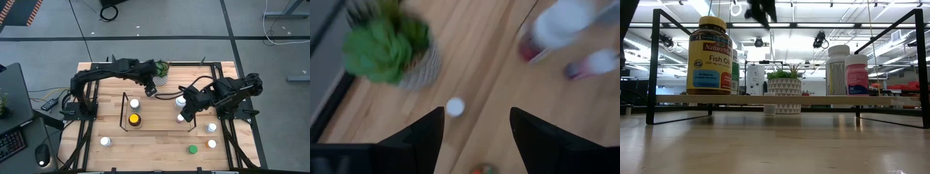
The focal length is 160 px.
camera proximity the small white bottle at column 455, row 106 vs the spot at pixel column 473, row 103	small white bottle at column 455, row 106
foreground pick, the spot at pixel column 349, row 129 vs the spot at pixel column 389, row 70	spot at pixel column 389, row 70
the spot at pixel column 390, row 92 z distance from camera (inches)	14
closest between the spot at pixel column 538, row 154 and the spot at pixel column 423, row 115	spot at pixel column 538, row 154
